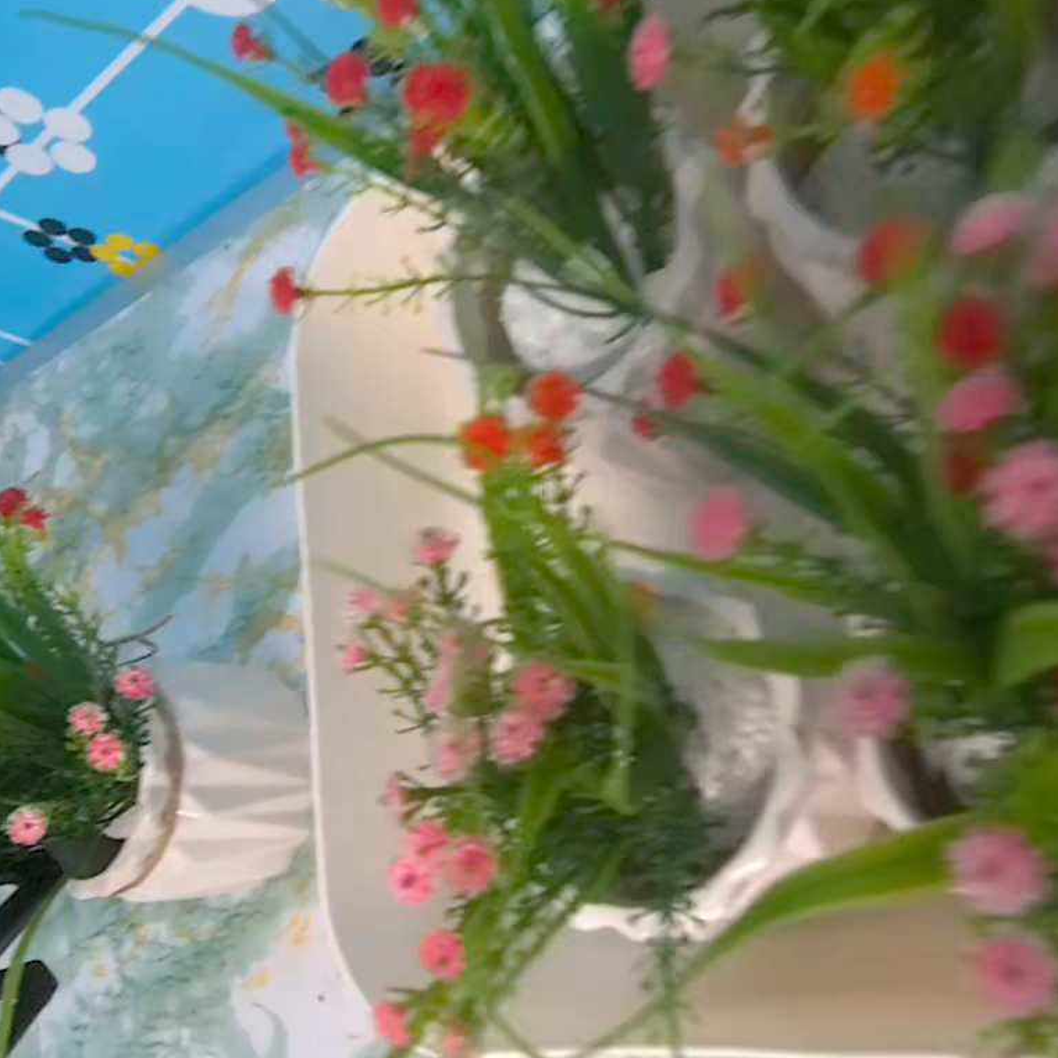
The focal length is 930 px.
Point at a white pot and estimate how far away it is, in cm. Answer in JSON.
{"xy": [213, 827], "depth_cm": 35.3}
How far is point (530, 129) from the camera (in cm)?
19.9
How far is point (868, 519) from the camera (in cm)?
12.7
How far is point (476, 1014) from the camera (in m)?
0.174
